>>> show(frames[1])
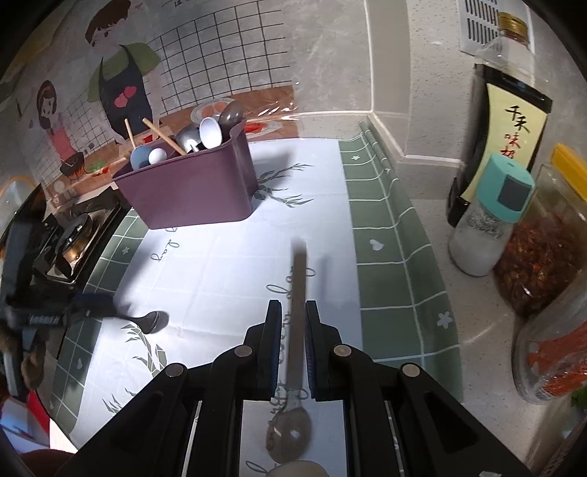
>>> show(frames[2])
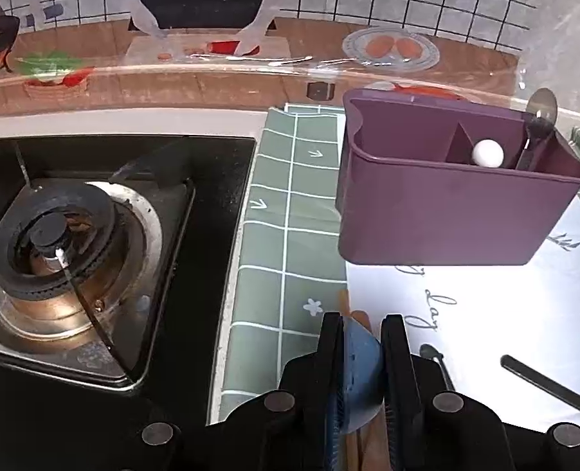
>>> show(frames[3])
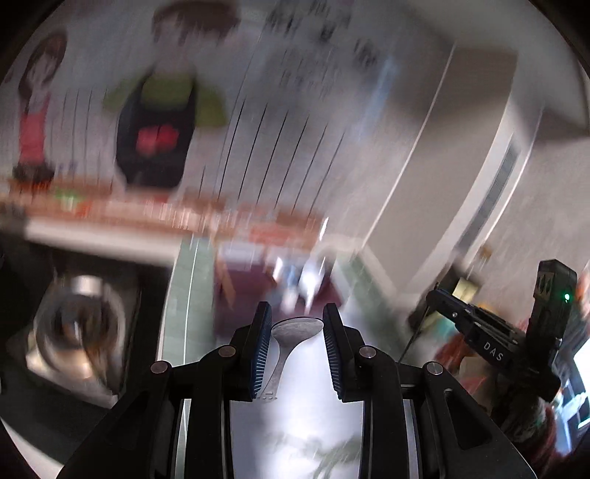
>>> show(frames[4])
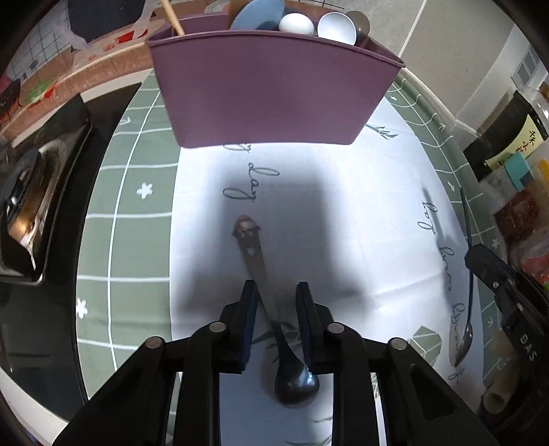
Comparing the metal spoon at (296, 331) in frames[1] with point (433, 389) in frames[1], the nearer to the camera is point (433, 389) in frames[1].
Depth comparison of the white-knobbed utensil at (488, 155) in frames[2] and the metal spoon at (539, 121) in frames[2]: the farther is the metal spoon.
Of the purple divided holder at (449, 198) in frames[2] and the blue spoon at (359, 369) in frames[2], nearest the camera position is the blue spoon.
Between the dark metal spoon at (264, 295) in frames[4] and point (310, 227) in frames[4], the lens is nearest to the dark metal spoon at (264, 295) in frames[4].
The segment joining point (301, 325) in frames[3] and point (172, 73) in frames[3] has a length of 43 centimeters.
